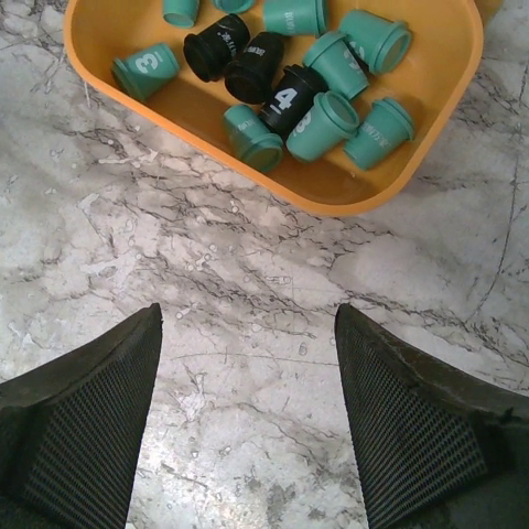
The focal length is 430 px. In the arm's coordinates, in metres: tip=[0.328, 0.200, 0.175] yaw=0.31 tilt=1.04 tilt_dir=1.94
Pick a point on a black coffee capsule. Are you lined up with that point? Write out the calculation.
Black coffee capsule: at (209, 50)
Spot straight below the gripper: (270, 327)
Error right in the image ≈ -0.036 m
Error up in the image ≈ 0.188 m
Image right, in the arm's axes = (cos(yaw), sin(yaw)) = (cos(0.31), sin(0.31)) = (0.952, 0.305)
Image up, in the arm's axes = (-sin(yaw), cos(yaw)) = (-0.305, 0.952)
Move = error right · image right + error up · image up = -0.036 · (0.952, 0.305) + 0.188 · (-0.305, 0.952) = (-0.092, 0.168) m
Target = tip + move = (0.328, 0.200) + (-0.092, 0.168) = (0.236, 0.368) m
Distance to move = √((-0.092)² + 0.168²) = 0.192 m
Lined up (within 0.02 m)? 0.192 ≥ 0.02, so no
